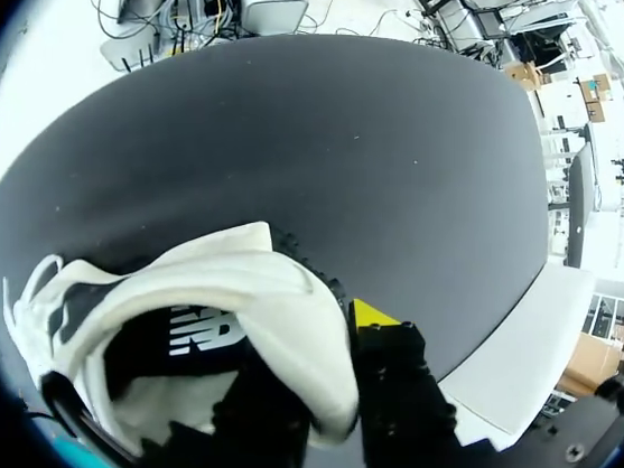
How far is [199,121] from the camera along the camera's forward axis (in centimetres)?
13.1

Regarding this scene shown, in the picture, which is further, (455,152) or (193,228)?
(455,152)

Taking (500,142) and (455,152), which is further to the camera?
(500,142)

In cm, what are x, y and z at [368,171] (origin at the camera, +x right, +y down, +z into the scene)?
(4.2, -4.6, 16.9)

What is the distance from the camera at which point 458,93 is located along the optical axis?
0.626 feet

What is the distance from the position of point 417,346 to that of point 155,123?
0.635 ft

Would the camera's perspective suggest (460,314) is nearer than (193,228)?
No

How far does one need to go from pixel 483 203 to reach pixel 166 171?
303mm

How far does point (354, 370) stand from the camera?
7.5 centimetres

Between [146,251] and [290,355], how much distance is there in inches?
4.84

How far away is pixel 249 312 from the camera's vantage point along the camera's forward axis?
80 mm

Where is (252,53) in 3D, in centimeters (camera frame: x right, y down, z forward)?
(-4.8, -13.1, 13.3)

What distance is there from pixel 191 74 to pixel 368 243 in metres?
0.18

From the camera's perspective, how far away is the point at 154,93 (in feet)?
0.39

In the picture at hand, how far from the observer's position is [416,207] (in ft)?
0.61

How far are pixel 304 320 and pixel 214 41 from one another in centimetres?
97.5

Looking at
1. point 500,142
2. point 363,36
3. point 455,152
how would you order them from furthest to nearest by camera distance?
point 500,142, point 455,152, point 363,36

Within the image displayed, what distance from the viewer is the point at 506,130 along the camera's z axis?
0.740 ft

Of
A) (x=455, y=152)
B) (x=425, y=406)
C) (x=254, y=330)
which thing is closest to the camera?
(x=425, y=406)

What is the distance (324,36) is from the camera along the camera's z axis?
14.5 cm

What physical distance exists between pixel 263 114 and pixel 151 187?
9.0cm

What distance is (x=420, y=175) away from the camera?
184 millimetres

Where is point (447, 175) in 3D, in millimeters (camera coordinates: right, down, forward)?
(129, -55, 194)
